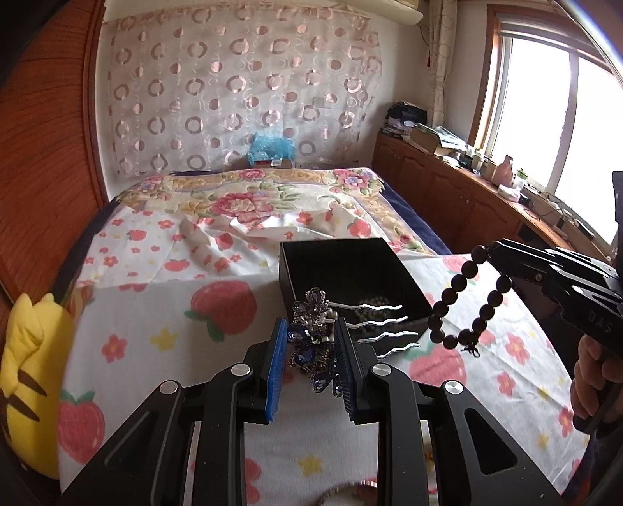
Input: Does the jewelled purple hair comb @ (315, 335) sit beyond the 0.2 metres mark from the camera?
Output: No.
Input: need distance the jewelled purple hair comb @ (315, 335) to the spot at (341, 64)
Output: 2.13 metres.
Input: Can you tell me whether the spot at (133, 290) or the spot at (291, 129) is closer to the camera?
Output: The spot at (133, 290).
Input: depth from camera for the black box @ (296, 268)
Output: 0.27 metres.
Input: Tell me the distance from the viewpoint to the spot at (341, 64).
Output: 1.42 metres.
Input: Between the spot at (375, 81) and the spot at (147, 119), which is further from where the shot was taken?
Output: The spot at (375, 81).
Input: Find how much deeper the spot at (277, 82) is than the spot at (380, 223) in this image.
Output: 0.45 metres.
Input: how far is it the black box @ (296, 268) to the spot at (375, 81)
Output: 2.15 metres.
